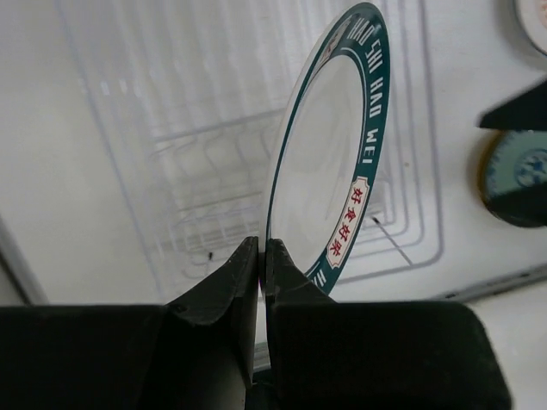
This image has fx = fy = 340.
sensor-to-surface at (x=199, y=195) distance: 442 mm
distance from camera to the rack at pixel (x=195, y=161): 429 mm
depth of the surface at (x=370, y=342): 31 mm
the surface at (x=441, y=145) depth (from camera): 438 mm
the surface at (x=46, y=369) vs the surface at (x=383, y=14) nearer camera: the surface at (x=46, y=369)
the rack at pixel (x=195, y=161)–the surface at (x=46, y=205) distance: 205 mm
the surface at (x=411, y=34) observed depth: 399 mm
